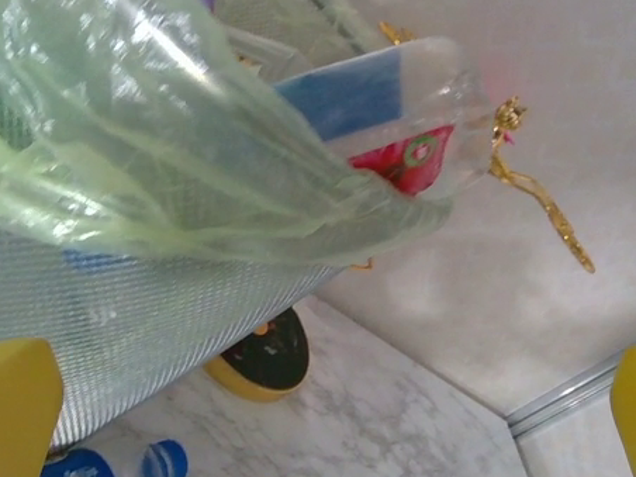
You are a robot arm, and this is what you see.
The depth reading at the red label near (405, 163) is 194 millimeters.
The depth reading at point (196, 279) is 202 millimeters.
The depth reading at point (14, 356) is 87 millimeters.
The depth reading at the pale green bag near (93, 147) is 149 millimeters.
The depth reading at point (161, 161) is 150 millimeters.
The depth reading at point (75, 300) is 204 millimeters.
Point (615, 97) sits 565 millimeters from the camera.
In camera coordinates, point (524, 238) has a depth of 693 millimeters.
